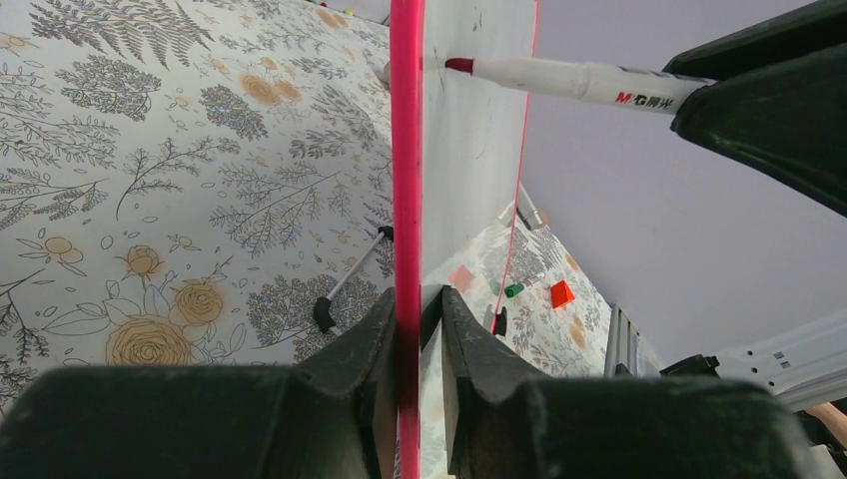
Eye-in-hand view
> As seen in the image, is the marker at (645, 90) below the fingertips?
no
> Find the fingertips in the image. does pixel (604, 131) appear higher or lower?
higher
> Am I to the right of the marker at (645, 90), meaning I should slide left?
no
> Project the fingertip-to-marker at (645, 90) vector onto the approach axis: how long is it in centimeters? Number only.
1.8
